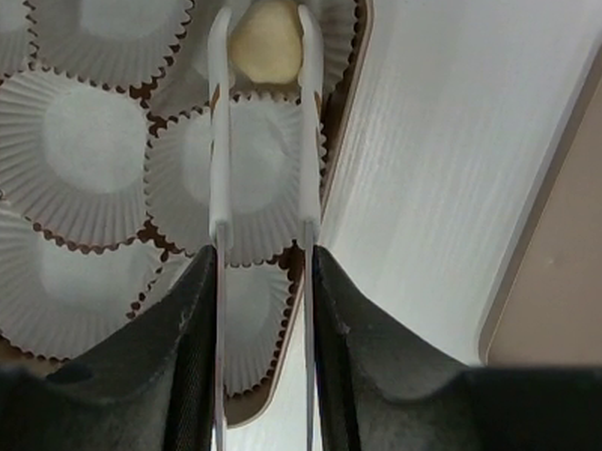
In this picture, how far from the camera is pixel (188, 411)?
9 centimetres from the camera.
Estimate how far from the lens pixel (255, 375) is.
Maybe 26 centimetres.
Quick one: depth of pixel (527, 236)?
Approximately 28 centimetres.
